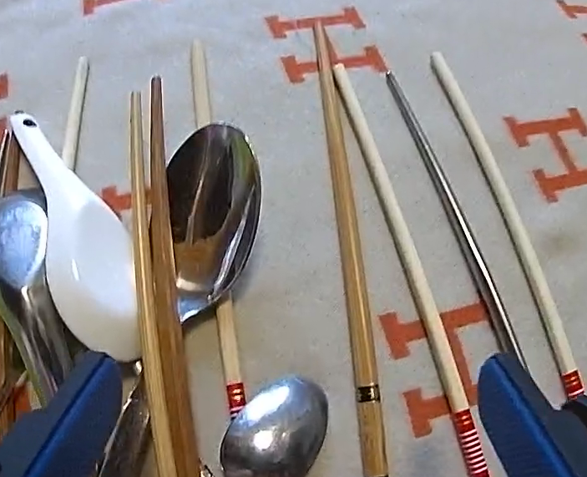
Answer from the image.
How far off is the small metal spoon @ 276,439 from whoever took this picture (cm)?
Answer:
I'd estimate 15.7 cm.
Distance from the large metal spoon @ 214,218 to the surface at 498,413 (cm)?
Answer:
Best guess: 10.6 cm.
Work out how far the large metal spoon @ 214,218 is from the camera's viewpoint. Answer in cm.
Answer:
Approximately 16.8 cm.
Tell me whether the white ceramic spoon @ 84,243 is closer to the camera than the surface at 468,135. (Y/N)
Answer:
Y
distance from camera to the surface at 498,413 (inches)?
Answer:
It's about 4.4 in away.
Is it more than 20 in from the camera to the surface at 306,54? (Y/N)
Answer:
N
